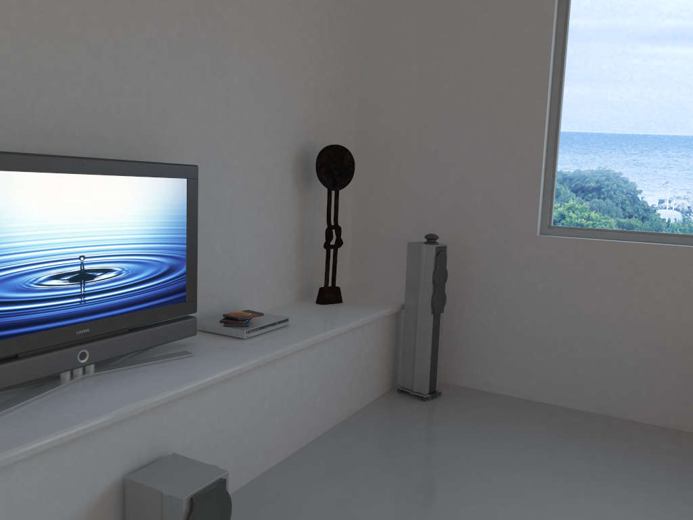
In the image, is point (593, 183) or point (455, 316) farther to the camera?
point (455, 316)

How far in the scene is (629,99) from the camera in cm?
401

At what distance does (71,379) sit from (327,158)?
2.31m

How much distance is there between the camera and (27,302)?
89.3 inches

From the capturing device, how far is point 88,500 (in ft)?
7.10

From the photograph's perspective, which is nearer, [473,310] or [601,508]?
[601,508]

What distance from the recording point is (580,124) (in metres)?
4.17

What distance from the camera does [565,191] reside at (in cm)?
425

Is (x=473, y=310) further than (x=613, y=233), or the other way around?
(x=473, y=310)

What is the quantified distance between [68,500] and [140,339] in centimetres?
83

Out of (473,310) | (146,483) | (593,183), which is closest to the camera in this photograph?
(146,483)

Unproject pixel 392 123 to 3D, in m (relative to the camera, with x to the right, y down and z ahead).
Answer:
(0.36, -1.07, 4.71)

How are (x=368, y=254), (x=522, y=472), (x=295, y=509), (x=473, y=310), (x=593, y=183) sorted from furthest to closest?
(x=368, y=254)
(x=473, y=310)
(x=593, y=183)
(x=522, y=472)
(x=295, y=509)

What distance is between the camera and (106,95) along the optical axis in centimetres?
277

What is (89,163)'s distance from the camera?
2446mm

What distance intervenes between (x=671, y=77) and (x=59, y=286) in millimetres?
3792

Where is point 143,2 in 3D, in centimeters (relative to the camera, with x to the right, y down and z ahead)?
(-98, -125, 291)

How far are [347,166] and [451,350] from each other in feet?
5.34

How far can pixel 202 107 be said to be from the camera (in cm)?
332

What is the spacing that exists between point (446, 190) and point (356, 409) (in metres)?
1.75

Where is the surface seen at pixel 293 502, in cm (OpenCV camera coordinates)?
(-25, 115, 284)

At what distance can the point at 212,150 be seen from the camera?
11.3ft

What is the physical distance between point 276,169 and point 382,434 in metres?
1.83
